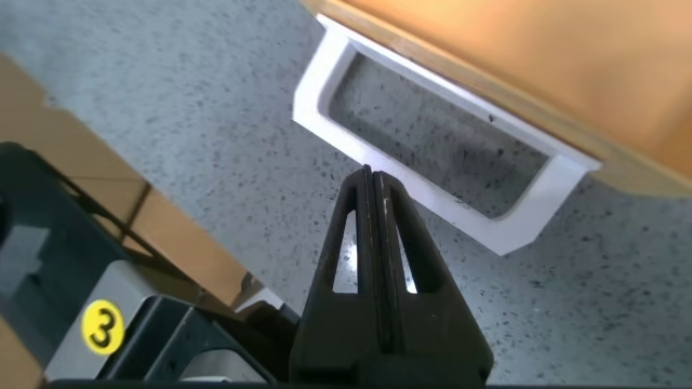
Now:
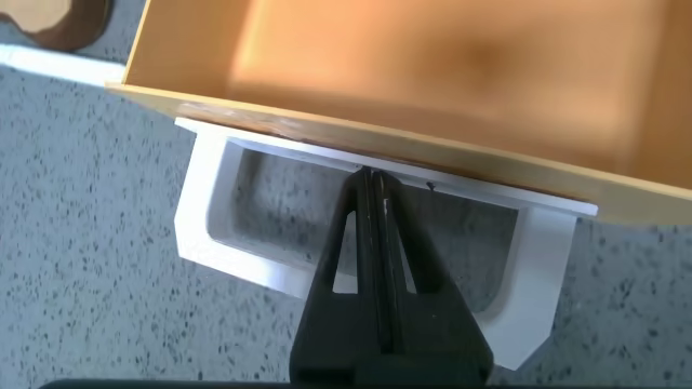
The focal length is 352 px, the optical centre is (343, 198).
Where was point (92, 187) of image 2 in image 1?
out of view
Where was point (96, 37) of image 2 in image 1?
out of view
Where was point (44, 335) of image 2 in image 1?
[225, 14]
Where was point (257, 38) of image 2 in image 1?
out of view
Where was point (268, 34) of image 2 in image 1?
out of view
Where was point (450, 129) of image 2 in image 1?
out of view
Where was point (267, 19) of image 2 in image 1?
out of view
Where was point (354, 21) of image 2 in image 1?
out of view
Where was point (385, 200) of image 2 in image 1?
on the gripper
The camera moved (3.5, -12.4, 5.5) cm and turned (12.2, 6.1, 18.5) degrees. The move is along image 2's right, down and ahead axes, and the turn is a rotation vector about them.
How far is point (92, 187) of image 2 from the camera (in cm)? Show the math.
Match in image 1: out of view, so can't triangulate
Depth: about 21.4 cm
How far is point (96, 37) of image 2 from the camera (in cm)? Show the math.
Match in image 1: out of view, so can't triangulate
Depth: about 22.5 cm
